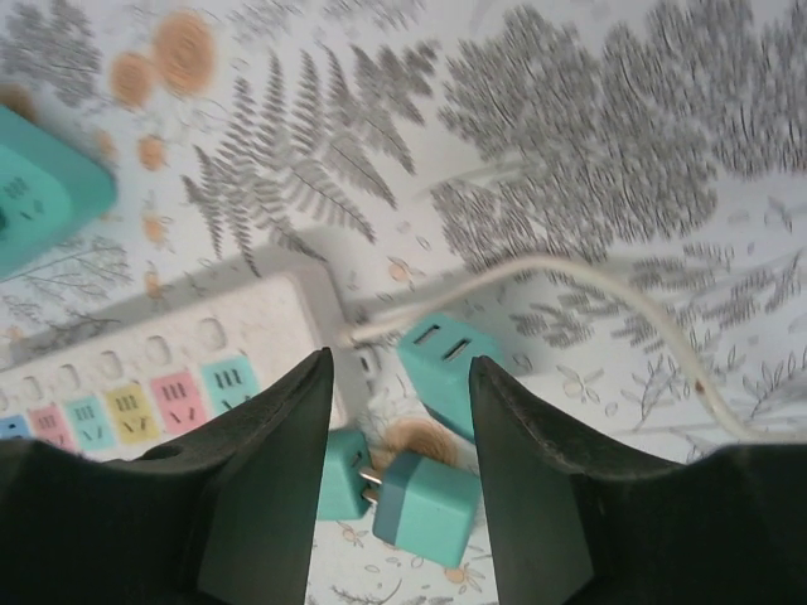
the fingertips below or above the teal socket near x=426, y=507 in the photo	Above.
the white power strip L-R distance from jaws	Left: 17 centimeters.
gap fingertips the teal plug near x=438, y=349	5 centimeters.
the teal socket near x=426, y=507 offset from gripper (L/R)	Right: 1 centimeter.
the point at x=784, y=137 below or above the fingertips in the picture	Above.
